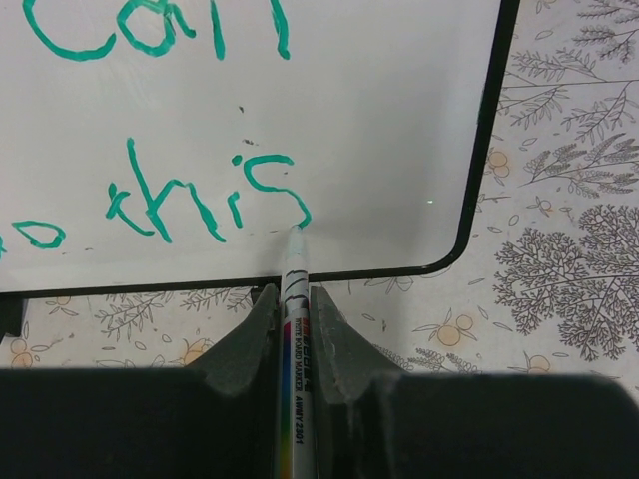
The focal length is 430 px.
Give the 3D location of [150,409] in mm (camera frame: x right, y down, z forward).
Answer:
(-13, 13, 31)

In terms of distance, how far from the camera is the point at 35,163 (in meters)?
0.171

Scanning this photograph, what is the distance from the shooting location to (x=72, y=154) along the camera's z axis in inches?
6.65

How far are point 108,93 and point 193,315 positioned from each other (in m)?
0.130

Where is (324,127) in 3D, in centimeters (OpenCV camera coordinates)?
(0.2, -4.2, 16.4)

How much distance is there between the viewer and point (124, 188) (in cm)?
18.0

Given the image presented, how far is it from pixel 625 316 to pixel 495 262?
6.9 cm

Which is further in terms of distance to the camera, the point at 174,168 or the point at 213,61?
the point at 174,168

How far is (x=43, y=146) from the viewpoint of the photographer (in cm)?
16.6

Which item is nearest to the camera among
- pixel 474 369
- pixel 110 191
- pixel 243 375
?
pixel 243 375

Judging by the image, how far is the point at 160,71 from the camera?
14.8cm

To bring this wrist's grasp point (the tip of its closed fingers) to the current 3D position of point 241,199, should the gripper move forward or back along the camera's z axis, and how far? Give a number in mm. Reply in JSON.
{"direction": "forward", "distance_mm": 36}

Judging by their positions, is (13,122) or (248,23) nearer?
(248,23)

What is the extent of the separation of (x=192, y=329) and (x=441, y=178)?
0.507 feet

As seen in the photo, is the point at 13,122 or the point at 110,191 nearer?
the point at 13,122

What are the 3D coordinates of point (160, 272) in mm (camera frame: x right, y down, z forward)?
(-81, 17, 214)

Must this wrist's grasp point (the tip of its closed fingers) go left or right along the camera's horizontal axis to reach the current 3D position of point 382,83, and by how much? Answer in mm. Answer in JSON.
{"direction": "right", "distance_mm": 30}

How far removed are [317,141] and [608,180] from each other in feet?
0.598

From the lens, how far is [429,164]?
17.7cm

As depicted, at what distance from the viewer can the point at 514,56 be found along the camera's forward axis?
0.898ft

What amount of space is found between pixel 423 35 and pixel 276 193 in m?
0.082

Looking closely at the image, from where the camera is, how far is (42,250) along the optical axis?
20.4 centimetres

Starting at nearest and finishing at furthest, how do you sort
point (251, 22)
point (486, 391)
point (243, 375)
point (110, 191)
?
point (486, 391)
point (243, 375)
point (251, 22)
point (110, 191)

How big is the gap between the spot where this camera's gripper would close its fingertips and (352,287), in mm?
94

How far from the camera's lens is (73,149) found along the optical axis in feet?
0.549

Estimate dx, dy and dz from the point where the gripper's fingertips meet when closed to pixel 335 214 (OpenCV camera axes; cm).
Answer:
(1.5, -3.1, 4.4)

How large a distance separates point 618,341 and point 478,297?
0.234 ft
